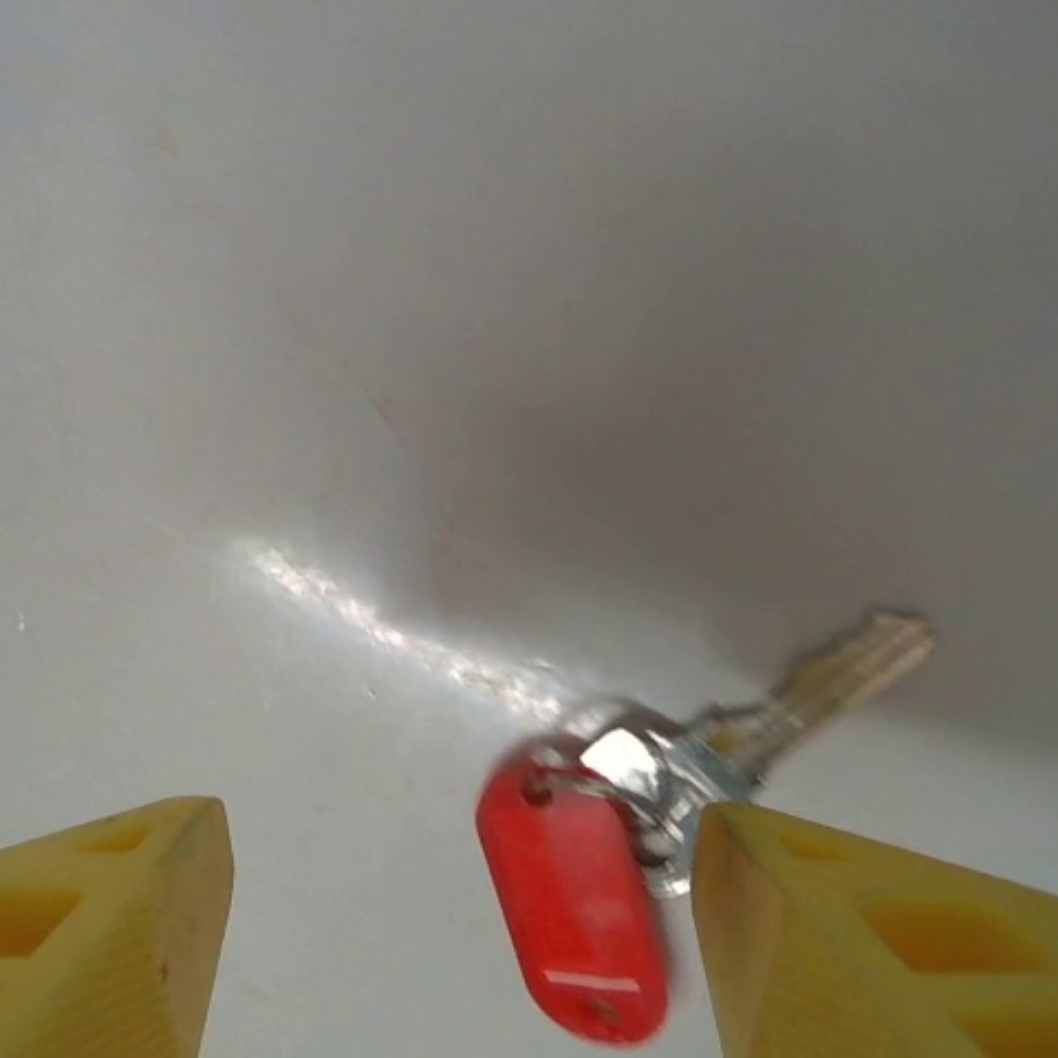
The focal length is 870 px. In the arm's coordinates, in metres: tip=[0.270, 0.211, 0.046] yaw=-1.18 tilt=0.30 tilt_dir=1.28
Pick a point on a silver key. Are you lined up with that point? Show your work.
Silver key: pixel (810, 695)
Where the gripper would land: (509, 713)
Offset right in the picture ≈ 0.039 m
Offset up in the picture ≈ 0.008 m
Picture right, in the arm's axes = (cos(yaw), sin(yaw)) = (cos(-1.18), sin(-1.18)) = (0.381, -0.925)
Picture up, in the arm's axes = (-sin(yaw), cos(yaw)) = (0.925, 0.381)
Move = offset right × picture right + offset up × picture up = 0.039 × (0.381, -0.925) + 0.008 × (0.925, 0.381) = (0.022, -0.033) m
Goal = tip + move = (0.270, 0.211) + (0.022, -0.033) = (0.292, 0.178) m
Distance to move = √(0.022² + (-0.033)²) = 0.040 m
Lined up (within 0.02 m)? 0.040 ≥ 0.02, so no
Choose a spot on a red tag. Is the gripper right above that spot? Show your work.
Red tag: pixel (578, 911)
Where the gripper would land: (509, 713)
Offset right in the picture ≈ 0.011 m
Offset up in the picture ≈ -0.027 m
Picture right, in the arm's axes = (cos(yaw), sin(yaw)) = (cos(-1.18), sin(-1.18)) = (0.381, -0.925)
Picture up, in the arm's axes = (-sin(yaw), cos(yaw)) = (0.925, 0.381)
Move = offset right × picture right + offset up × picture up = 0.011 × (0.381, -0.925) + (-0.027) × (0.925, 0.381) = (-0.021, -0.020) m
Goal = tip + move = (0.270, 0.211) + (-0.021, -0.020) = (0.249, 0.191) m
Distance to move = √((-0.021)² + (-0.020)²) = 0.029 m
Lined up (within 0.02 m)? 0.029 ≥ 0.02, so no
